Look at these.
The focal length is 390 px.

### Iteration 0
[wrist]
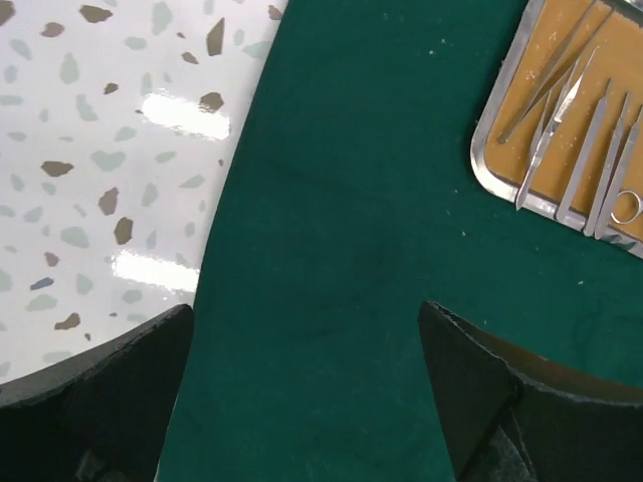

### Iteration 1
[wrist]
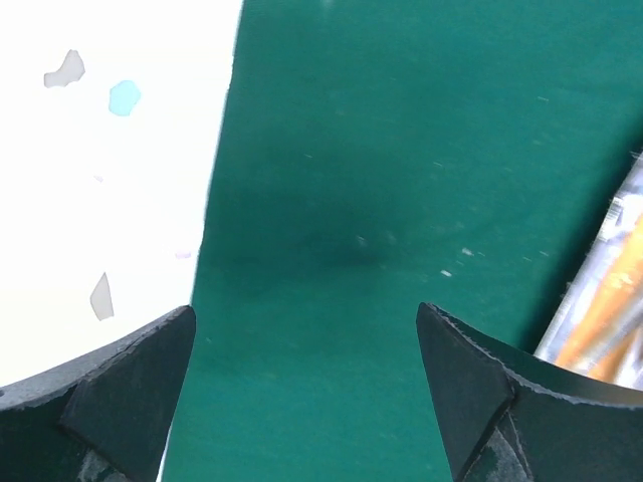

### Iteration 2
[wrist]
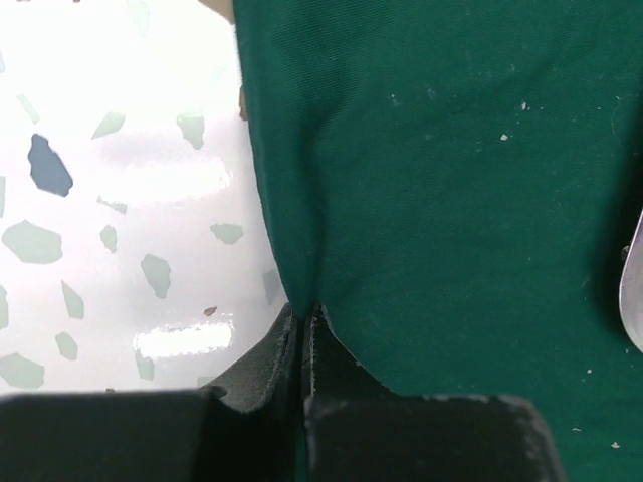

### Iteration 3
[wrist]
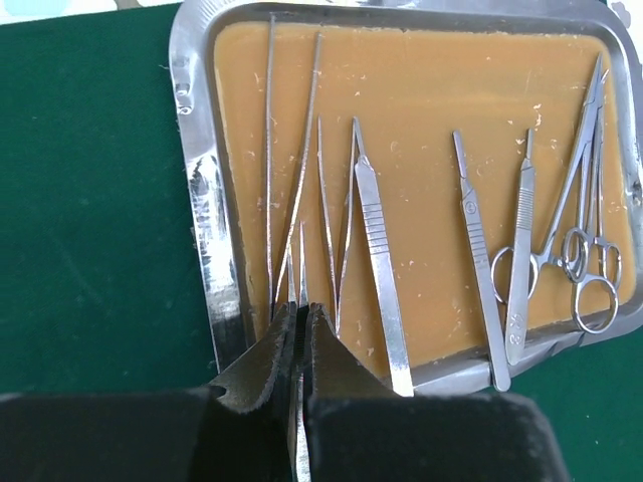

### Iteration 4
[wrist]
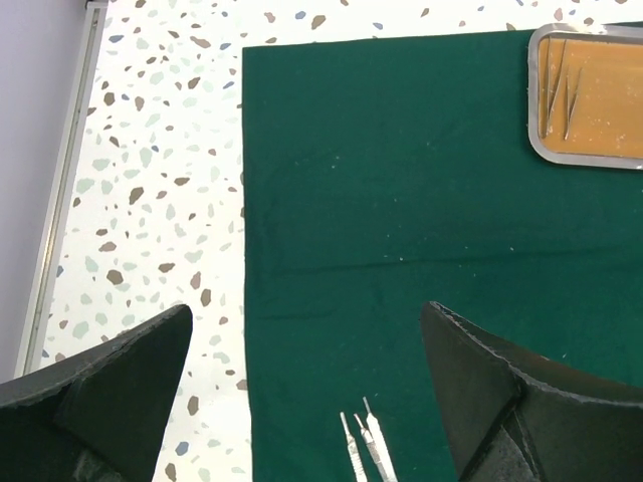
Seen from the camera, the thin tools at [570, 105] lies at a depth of 0.481 meters.
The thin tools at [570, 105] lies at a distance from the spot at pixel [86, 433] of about 0.573 meters.
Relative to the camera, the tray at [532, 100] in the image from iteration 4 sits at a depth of 0.476 meters.
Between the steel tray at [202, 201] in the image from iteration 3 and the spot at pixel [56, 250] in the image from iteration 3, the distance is 0.052 meters.
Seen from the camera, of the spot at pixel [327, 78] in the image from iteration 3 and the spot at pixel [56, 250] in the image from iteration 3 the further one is the spot at pixel [327, 78] in the image from iteration 3.
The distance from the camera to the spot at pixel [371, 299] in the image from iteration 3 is 0.171 meters.
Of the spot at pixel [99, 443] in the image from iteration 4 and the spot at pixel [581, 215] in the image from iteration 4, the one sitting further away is the spot at pixel [581, 215] in the image from iteration 4.
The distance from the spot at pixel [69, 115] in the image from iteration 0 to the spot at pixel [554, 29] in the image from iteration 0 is 0.369 meters.
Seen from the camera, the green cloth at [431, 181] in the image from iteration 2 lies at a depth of 0.137 meters.
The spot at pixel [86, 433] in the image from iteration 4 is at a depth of 0.082 meters.
